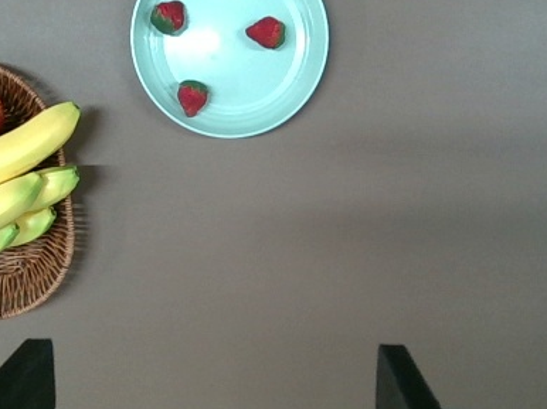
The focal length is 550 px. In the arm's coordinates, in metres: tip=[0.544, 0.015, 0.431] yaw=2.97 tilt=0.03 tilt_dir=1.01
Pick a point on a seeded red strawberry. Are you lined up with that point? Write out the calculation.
Seeded red strawberry: pixel (169, 16)
Going straight down, the gripper lands at: (247, 177)
Gap right in the image ≈ -0.072 m
Gap up in the image ≈ 0.166 m
Image right, in the arm's axes = (cos(yaw), sin(yaw)) = (cos(2.97), sin(2.97)) = (-0.985, 0.171)
Image up, in the arm's axes = (-sin(yaw), cos(yaw)) = (-0.171, -0.985)
Move = gap right × image right + gap up × image up = -0.072 × (-0.985, 0.171) + 0.166 × (-0.171, -0.985) = (0.043, -0.176) m
Target = tip + move = (0.544, 0.015) + (0.043, -0.176) = (0.587, -0.161) m
Length of the move = √(0.043² + (-0.176)²) = 0.181 m
Lined up (within 0.02 m)? 0.181 ≥ 0.02, so no
